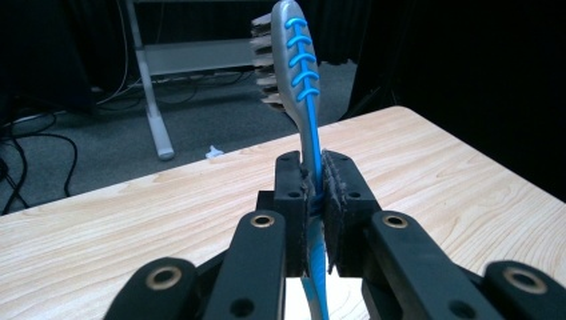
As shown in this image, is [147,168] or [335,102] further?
[335,102]

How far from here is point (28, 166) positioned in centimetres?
126.4

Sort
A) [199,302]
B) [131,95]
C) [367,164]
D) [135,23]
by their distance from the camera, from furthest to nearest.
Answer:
[131,95] → [135,23] → [367,164] → [199,302]

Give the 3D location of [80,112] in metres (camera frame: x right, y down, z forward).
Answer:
(-0.988, -0.234, 1.403)

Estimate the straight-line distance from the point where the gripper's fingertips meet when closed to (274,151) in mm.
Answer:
315

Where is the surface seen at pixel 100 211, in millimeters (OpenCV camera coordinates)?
(-204, 57, 322)

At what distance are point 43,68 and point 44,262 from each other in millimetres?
1410

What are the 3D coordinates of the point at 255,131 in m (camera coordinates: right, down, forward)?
(-0.151, -0.160, 1.593)

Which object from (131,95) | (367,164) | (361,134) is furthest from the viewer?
(131,95)

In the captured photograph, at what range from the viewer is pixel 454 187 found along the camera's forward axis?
0.400m

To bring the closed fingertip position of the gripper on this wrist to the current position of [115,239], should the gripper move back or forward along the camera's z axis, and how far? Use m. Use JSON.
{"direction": "forward", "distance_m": 0.184}

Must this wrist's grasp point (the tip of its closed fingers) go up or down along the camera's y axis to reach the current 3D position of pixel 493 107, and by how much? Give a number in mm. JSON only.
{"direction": "up", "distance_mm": 161}

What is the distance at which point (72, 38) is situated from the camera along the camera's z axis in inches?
46.12

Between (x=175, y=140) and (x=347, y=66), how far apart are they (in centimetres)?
158.8

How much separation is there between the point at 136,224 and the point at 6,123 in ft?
5.419

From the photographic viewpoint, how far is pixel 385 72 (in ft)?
4.050

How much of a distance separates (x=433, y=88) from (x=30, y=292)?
1.135 metres

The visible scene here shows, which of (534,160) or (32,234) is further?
(534,160)

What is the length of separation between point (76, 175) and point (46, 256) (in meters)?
1.184

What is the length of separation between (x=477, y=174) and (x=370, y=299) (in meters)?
0.443

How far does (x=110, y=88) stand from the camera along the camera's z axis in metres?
1.688

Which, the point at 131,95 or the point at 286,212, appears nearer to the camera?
the point at 286,212

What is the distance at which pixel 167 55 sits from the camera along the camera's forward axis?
1.426 meters

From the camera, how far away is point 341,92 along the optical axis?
6.655 feet

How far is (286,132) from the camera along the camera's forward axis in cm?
161.5

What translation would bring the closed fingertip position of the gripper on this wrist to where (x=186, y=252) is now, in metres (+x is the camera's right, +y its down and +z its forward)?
(-0.108, 0.086, 0.179)

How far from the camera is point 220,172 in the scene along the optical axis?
0.384 meters
